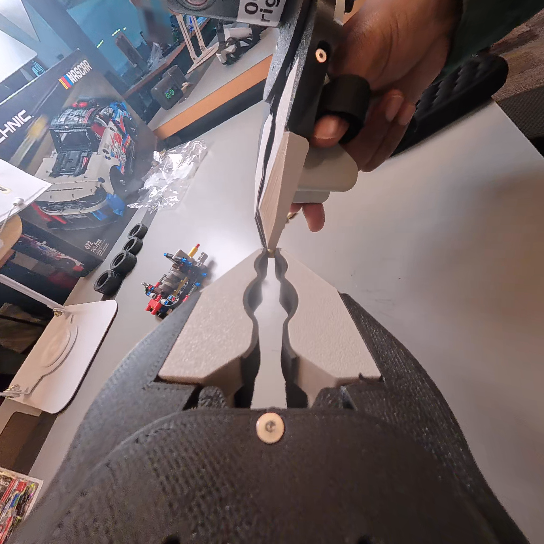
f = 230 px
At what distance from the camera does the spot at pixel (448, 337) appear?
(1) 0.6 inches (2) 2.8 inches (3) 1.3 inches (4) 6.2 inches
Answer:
(4) 6.2 inches
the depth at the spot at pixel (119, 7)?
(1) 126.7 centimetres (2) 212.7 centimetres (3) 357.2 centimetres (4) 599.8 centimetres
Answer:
(3) 357.2 centimetres
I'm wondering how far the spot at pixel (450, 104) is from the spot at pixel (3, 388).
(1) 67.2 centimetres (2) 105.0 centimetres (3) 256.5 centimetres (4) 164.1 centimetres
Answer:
(3) 256.5 centimetres
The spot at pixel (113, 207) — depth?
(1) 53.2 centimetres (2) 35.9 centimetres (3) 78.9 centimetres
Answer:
(1) 53.2 centimetres
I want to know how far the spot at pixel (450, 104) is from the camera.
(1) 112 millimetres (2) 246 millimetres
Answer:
(2) 246 millimetres
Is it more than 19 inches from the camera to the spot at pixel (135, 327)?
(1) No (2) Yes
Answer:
(1) No
